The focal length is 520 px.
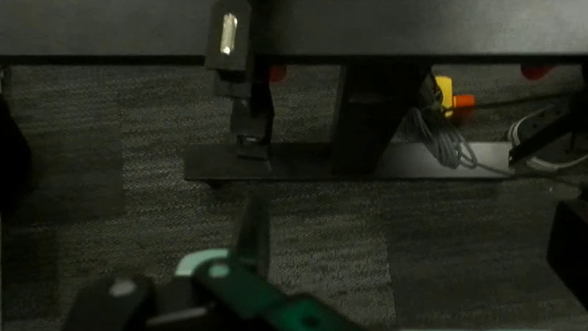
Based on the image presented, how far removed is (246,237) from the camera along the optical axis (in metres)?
0.130

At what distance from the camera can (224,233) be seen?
1.136 metres

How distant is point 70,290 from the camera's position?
112.0cm

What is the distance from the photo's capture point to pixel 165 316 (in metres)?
0.108

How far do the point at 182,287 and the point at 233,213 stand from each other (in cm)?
104.1

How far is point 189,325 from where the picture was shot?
0.364ft

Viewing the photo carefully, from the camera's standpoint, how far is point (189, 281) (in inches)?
4.62

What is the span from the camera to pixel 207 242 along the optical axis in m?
1.133

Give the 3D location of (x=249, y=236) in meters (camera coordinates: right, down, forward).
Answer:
(-0.011, 0.018, 0.130)

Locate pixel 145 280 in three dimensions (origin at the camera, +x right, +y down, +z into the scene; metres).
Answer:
(-0.031, 0.024, 0.109)

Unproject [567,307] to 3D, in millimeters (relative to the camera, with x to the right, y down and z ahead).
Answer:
(572, 297, 1049)

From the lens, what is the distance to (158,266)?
44.27 inches

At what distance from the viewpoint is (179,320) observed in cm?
10.9
